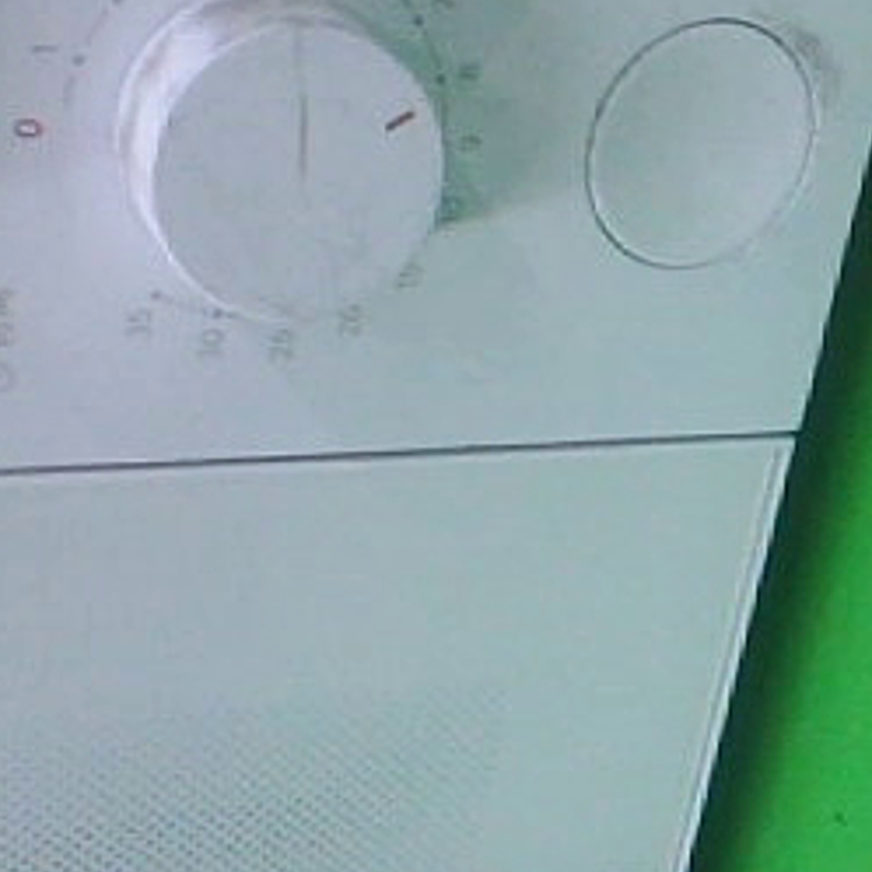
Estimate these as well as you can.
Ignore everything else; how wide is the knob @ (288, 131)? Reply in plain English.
My estimate is 3.5 cm.
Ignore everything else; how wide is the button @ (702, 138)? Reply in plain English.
My estimate is 3.4 cm.
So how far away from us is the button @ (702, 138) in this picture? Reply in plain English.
Its depth is about 23.7 cm.
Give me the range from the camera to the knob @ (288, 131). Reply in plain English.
It's roughly 20.0 cm from the lens.
